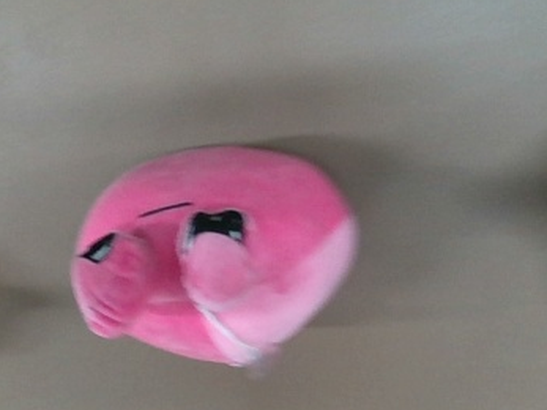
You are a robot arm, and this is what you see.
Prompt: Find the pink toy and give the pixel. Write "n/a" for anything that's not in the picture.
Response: 216,253

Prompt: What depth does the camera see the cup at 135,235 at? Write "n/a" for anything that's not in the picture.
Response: n/a

